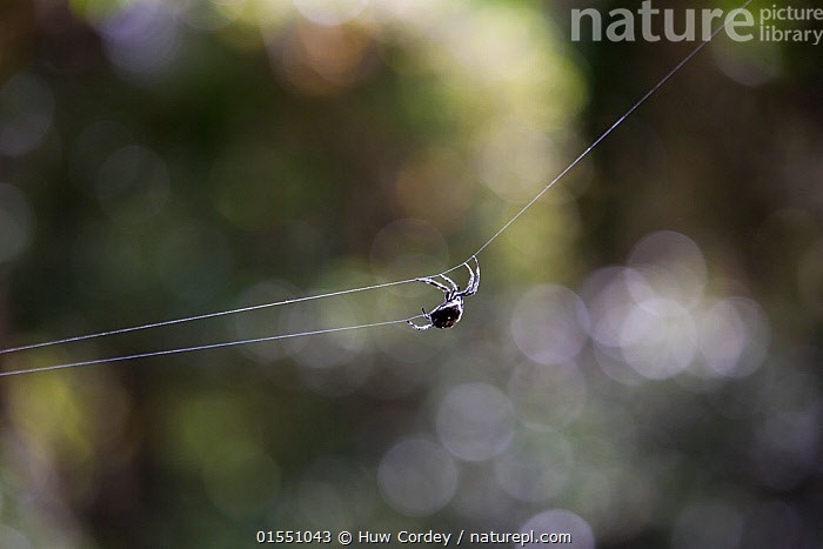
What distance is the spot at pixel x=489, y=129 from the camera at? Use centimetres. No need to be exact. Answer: Around 64 cm
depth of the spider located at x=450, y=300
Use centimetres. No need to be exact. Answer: Around 53 cm
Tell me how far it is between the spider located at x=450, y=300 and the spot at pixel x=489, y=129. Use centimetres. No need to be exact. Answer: Around 14 cm
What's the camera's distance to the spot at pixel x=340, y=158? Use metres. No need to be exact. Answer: Around 0.62 m
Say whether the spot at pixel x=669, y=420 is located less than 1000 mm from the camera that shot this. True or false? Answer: True
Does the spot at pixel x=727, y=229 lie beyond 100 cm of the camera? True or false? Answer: False
